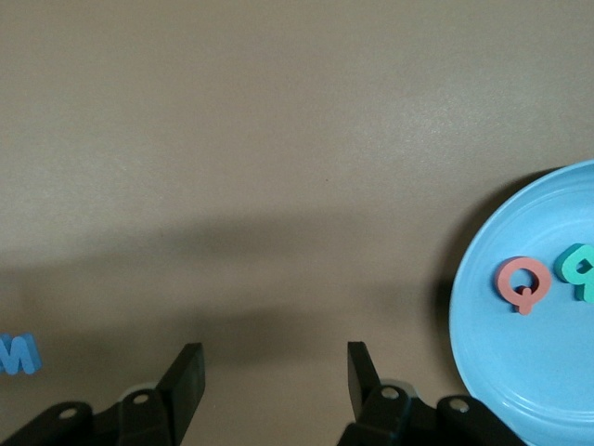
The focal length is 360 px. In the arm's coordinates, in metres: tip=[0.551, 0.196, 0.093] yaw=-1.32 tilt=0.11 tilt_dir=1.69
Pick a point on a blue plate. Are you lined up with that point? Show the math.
Blue plate: at (526, 366)
Spot straight below the gripper: (297, 293)
Error right in the image ≈ 0.159 m
Error up in the image ≈ -0.048 m
Image right, in the arm's axes = (cos(yaw), sin(yaw)) = (cos(-1.32), sin(-1.32)) = (0.248, -0.969)
Image up, in the arm's axes = (-sin(yaw), cos(yaw)) = (0.969, 0.248)
Move = error right × image right + error up × image up = 0.159 × (0.248, -0.969) + (-0.048) × (0.969, 0.248) = (-0.007, -0.166) m
Target = tip + move = (0.551, 0.196) + (-0.007, -0.166) = (0.544, 0.030) m
Distance to move = √((-0.007)² + (-0.166)²) = 0.166 m
Lined up (within 0.02 m)? 0.166 ≥ 0.02, so no
